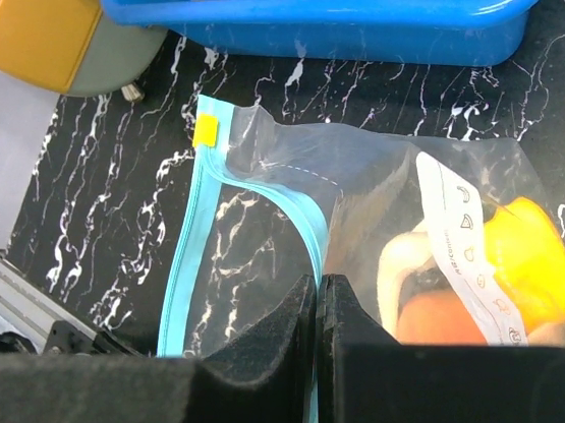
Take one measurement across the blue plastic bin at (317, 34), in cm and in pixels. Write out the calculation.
Real size ≈ 33.5 cm
Edge pixels: (125, 24), (524, 24)
Apparent size = 524 − 125 = 399 px
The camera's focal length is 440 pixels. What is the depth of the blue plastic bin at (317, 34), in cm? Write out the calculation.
Distance from the camera = focal length × real size ÷ apparent size = 440 × 33.5 ÷ 399 = 36.9 cm
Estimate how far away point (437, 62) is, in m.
0.376
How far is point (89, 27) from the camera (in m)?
0.439
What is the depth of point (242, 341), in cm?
9.0
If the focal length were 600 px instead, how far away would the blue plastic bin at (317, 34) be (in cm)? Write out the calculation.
Distance from the camera = focal length × real size ÷ apparent size = 600 × 33.5 ÷ 399 = 50.4 cm
